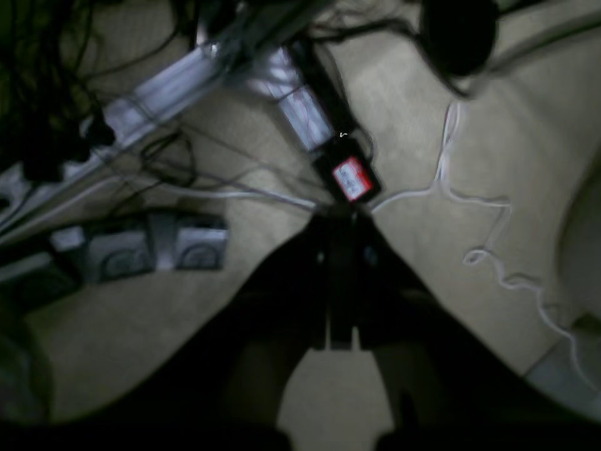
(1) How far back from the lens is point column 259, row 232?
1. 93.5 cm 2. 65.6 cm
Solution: 2. 65.6 cm
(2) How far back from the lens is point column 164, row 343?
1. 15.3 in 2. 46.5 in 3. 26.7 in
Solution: 3. 26.7 in
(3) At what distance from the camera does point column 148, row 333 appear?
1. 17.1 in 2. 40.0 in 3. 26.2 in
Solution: 3. 26.2 in
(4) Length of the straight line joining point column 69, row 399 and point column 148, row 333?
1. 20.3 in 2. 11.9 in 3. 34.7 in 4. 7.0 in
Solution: 4. 7.0 in
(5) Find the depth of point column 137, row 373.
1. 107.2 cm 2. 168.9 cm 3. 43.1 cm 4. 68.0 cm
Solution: 4. 68.0 cm
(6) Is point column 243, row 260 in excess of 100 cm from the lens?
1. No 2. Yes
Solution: 1. No
